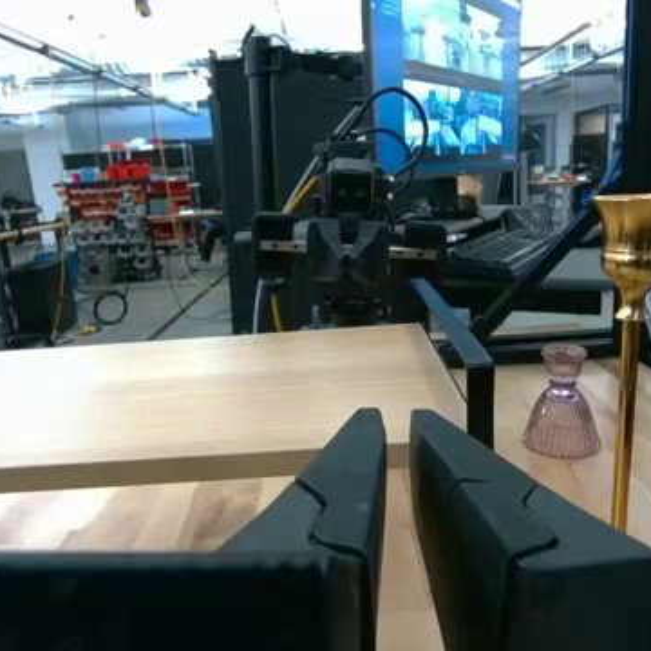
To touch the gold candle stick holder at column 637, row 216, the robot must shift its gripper 10.8 centimetres to the right, 1.9 centimetres up and 14.1 centimetres forward.
